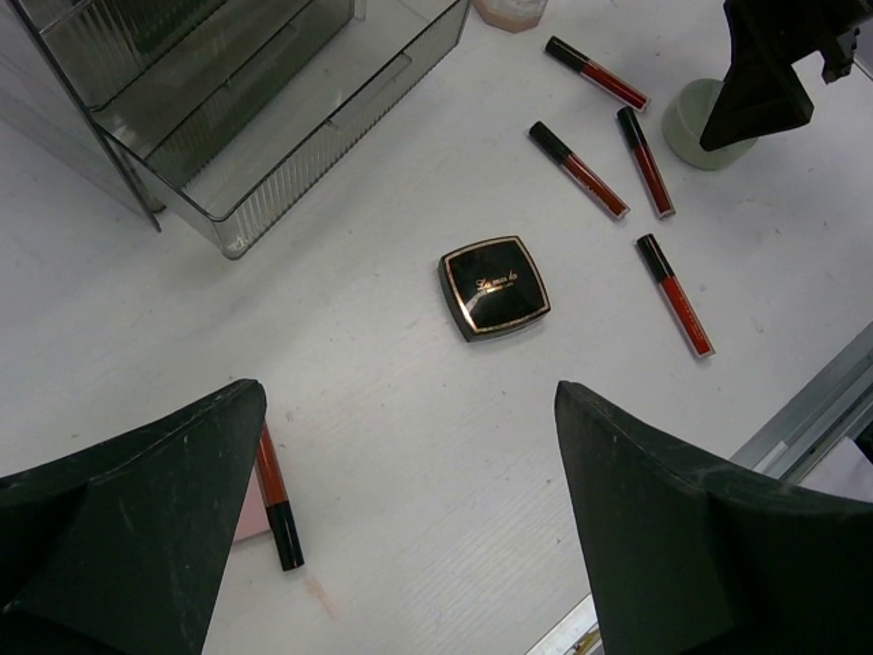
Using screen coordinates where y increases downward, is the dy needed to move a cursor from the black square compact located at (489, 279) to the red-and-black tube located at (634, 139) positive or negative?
negative

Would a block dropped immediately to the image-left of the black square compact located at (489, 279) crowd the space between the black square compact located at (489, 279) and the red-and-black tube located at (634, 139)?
no

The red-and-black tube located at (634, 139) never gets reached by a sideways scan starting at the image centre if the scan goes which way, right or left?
left

